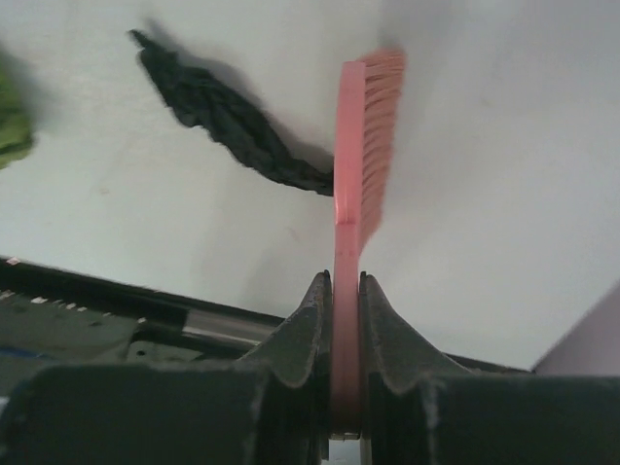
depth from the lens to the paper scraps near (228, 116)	23.0 cm
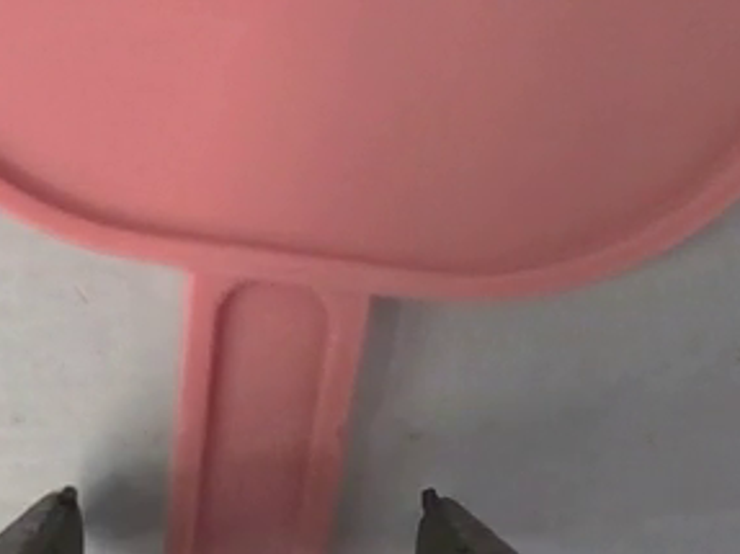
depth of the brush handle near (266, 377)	14.5 cm
